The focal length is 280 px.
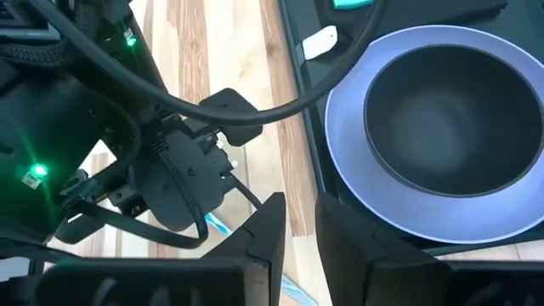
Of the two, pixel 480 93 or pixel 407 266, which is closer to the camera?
pixel 407 266

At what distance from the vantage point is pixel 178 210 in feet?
0.59

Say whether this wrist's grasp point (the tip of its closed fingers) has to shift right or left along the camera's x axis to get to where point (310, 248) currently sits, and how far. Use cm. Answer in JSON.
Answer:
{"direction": "right", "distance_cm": 3.1}

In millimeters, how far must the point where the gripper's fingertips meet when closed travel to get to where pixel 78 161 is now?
115

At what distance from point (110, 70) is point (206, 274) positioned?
107 mm

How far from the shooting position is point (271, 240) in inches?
2.64

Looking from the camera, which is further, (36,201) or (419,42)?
(419,42)

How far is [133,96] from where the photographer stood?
0.549 ft

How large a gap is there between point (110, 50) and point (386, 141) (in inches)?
10.49

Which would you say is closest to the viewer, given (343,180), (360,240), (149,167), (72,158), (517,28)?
(360,240)

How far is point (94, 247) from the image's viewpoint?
34.5 centimetres

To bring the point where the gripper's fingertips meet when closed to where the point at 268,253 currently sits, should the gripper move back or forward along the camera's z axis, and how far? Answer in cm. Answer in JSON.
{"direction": "back", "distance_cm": 4.8}

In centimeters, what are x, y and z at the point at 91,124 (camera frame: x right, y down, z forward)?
(-9.6, -1.6, 14.5)

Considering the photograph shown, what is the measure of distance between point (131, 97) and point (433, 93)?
11.56 inches

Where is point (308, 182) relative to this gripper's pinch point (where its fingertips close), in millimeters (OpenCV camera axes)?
(32, 15, 223)

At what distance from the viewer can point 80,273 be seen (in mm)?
35

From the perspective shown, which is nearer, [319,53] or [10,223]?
[10,223]

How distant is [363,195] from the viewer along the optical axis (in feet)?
0.94

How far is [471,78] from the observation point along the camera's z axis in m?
0.28

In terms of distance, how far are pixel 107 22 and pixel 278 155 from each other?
235 mm

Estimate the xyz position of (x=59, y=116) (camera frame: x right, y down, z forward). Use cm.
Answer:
(-9.9, -1.8, 12.6)

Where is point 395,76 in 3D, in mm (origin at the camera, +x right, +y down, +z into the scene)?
(125, -81, 281)

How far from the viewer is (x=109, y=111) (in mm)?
157

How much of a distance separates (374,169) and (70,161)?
0.931 ft

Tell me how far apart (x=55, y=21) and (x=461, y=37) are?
0.39 metres

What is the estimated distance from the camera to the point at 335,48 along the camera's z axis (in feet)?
1.22

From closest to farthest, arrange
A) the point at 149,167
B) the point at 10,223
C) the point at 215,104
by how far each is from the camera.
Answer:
the point at 10,223
the point at 149,167
the point at 215,104
